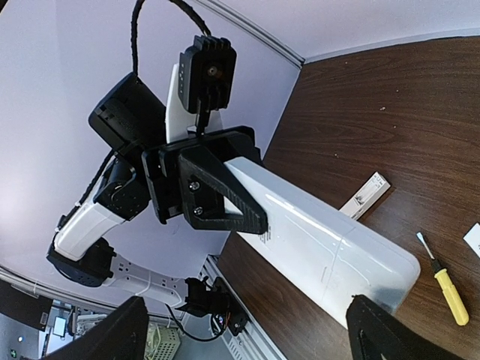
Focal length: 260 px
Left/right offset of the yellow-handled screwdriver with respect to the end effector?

Right by 0.260 m

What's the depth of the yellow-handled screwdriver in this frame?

0.223 m

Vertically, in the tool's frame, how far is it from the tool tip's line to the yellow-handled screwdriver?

Down by 0.135 m

